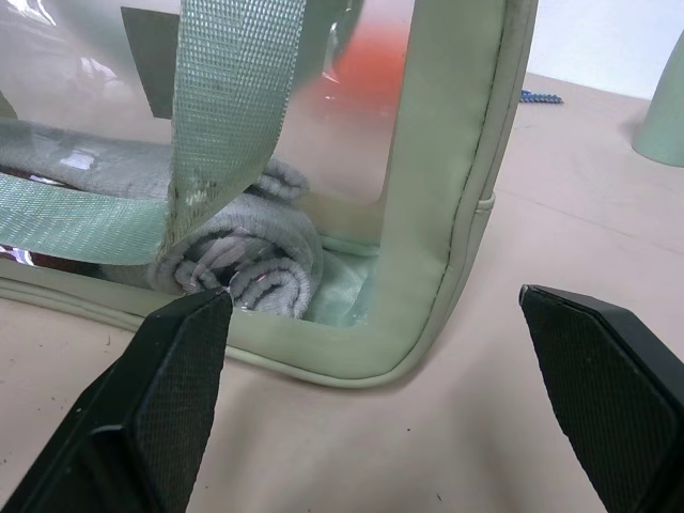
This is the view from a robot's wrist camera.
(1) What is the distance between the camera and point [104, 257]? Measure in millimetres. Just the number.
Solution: 129
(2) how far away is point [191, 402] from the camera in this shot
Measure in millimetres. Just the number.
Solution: 73
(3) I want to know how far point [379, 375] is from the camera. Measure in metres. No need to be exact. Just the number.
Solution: 0.15
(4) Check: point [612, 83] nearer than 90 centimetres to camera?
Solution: Yes.
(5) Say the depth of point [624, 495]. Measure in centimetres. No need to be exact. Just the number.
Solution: 7
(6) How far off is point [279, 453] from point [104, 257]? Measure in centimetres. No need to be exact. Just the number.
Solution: 8
